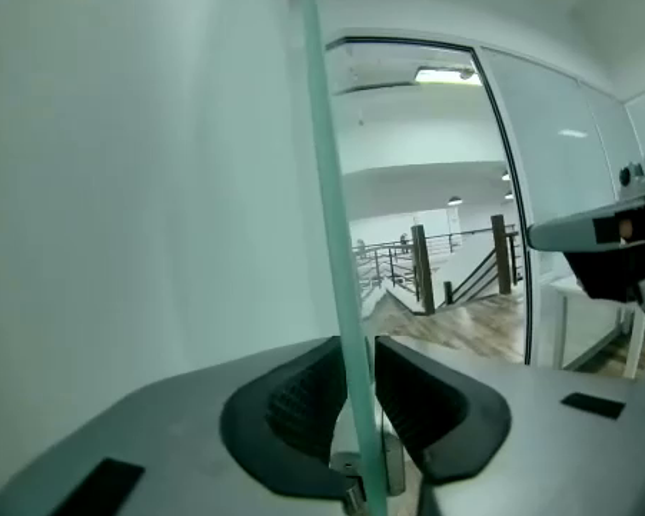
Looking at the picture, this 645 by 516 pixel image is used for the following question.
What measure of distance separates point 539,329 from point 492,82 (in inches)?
61.89

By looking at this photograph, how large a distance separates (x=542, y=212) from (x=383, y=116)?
259.3 cm

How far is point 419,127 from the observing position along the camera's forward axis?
2.63m

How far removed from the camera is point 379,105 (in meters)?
2.65

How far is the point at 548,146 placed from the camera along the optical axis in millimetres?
825

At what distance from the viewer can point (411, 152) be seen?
105.80 inches

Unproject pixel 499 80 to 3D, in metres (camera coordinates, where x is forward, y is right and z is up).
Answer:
(0.810, 1.086, 1.106)

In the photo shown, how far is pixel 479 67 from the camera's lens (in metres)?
0.82

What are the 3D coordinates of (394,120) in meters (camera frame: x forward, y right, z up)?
(2.655, 0.998, 1.996)

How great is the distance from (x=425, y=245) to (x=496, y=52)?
2.29m

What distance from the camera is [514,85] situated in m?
0.80

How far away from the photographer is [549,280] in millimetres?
898

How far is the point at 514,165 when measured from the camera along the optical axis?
2.793ft
